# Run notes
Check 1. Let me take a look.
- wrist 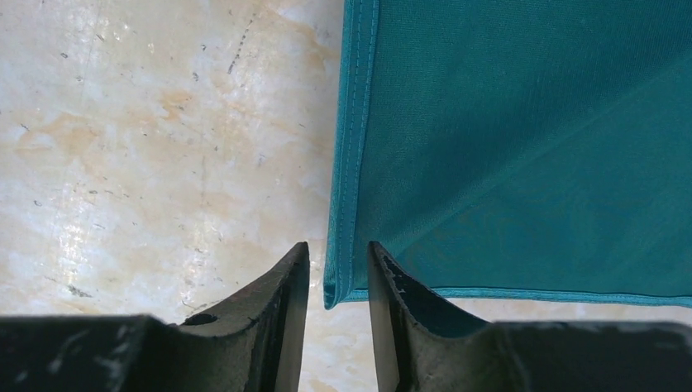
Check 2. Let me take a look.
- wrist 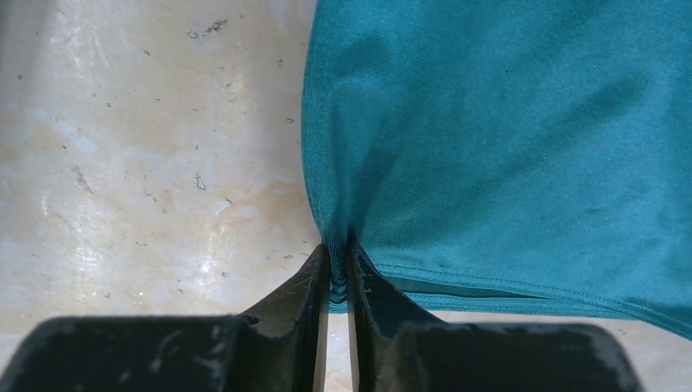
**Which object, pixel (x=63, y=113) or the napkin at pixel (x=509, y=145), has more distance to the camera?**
the napkin at pixel (x=509, y=145)

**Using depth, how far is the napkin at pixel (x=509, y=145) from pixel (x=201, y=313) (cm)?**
15.6 centimetres

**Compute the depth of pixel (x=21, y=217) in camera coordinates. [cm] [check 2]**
12.8 centimetres

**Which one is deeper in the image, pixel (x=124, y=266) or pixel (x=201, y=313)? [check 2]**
pixel (x=201, y=313)

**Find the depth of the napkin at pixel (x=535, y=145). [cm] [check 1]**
15.5 centimetres

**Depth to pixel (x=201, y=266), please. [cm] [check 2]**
14.9 centimetres

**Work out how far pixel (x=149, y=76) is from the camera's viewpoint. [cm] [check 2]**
10.4 centimetres

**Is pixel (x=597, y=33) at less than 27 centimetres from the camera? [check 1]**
yes

